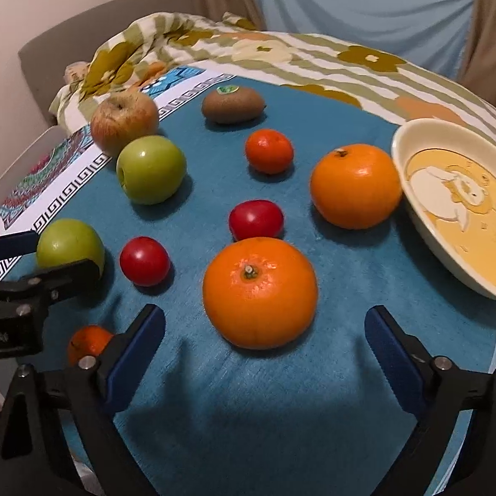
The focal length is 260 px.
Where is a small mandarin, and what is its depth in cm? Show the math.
Location: (269, 150)
Endpoints: (245, 152), (294, 152)
Size in the image = 294 − 245 = 49 px
Physical size ≈ 3.7 cm
Depth = focal length × physical size / size in the image = 260 × 3.7 / 49 = 19.6 cm
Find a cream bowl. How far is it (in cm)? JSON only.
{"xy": [481, 207], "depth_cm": 17.4}
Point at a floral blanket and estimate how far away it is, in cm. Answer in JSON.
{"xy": [263, 52], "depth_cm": 81.2}
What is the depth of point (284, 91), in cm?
29.4
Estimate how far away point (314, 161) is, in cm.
21.3
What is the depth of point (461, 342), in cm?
12.3
